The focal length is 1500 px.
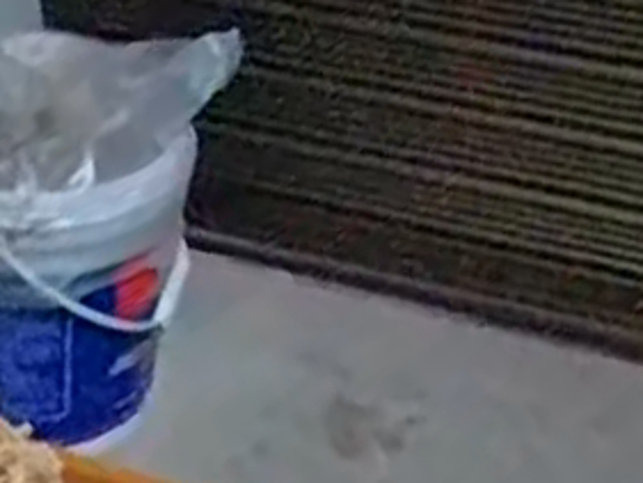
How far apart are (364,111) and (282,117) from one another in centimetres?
11.6

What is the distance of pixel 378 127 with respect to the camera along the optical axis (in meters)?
1.89

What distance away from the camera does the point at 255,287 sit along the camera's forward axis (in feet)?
5.94

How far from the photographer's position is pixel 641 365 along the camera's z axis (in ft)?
6.05

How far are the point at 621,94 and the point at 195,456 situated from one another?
0.64 m

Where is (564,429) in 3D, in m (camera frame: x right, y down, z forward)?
(0.285, 0.220, 1.814)

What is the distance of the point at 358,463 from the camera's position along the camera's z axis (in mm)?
1603

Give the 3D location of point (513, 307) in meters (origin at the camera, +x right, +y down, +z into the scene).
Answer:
(0.243, 0.083, 1.935)

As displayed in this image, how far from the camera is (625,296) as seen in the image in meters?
1.87

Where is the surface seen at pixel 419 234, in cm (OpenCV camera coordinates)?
(12.7, -1.0, 197.1)

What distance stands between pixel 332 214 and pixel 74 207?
0.66 m

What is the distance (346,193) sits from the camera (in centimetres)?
198.8

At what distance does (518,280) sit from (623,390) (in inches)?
7.24

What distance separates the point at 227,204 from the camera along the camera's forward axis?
209.7 cm

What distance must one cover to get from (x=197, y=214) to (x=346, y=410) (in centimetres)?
55.1

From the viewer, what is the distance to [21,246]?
137.3 cm

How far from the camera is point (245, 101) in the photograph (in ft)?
6.49

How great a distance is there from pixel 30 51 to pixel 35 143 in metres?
0.12
